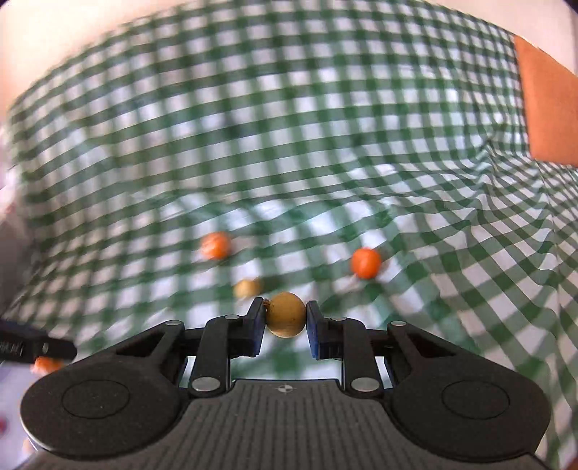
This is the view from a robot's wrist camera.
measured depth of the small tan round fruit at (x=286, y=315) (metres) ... 0.124
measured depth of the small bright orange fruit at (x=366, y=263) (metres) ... 0.311
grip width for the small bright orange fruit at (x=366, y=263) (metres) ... 0.039
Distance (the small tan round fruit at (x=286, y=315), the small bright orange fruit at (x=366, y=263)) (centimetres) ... 20.9
